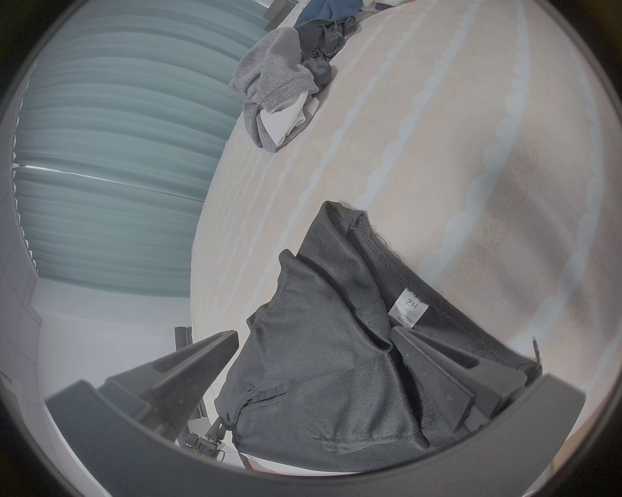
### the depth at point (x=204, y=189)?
51.5in

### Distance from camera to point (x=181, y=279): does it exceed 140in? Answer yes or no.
no

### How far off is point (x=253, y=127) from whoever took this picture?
11.4in

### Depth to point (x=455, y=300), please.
3.2in

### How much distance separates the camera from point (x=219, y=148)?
44.5in

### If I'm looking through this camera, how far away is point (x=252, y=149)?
15.9in

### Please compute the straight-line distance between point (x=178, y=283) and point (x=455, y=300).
103.5in

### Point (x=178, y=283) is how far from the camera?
73.9in

